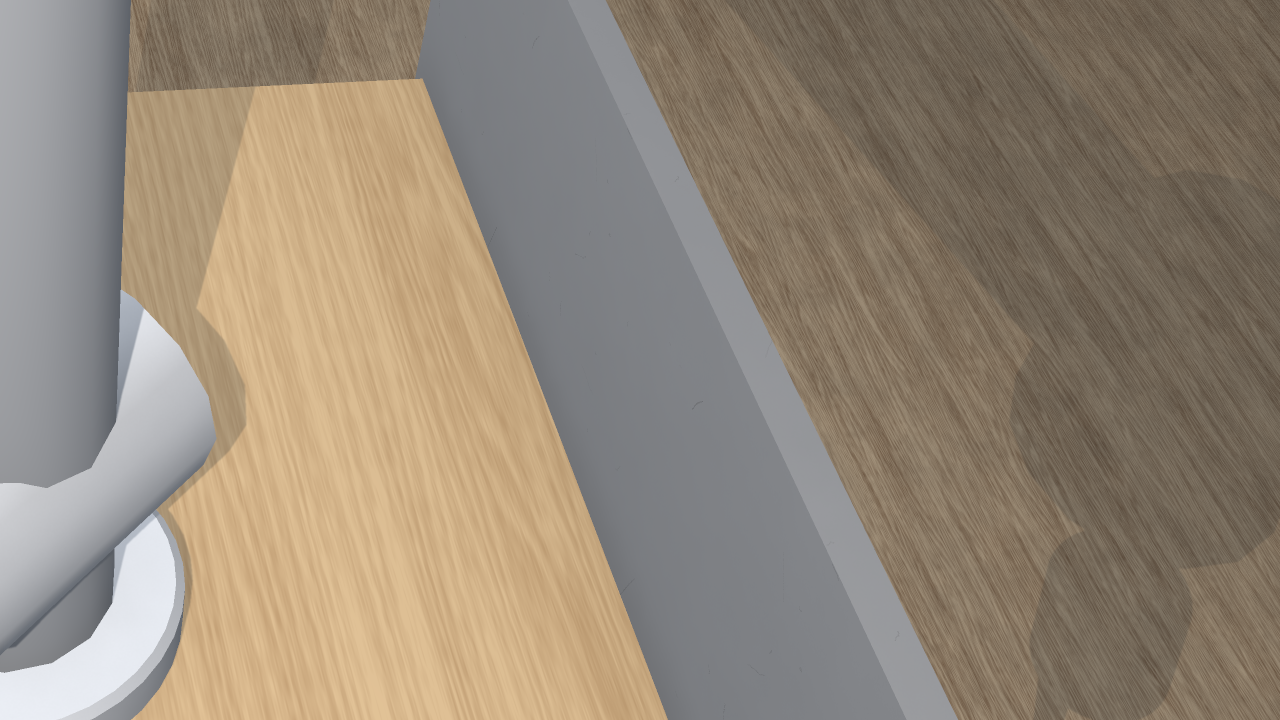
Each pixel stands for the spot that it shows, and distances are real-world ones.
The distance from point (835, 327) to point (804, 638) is 1.26 meters.
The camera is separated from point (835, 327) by 1.87 meters.
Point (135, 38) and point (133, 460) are 1.39 meters apart.
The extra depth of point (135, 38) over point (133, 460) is 1.27 meters.
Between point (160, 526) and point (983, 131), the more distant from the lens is point (983, 131).
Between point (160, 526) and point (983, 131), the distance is 1.66 meters.
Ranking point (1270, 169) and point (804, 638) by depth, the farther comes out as point (1270, 169).
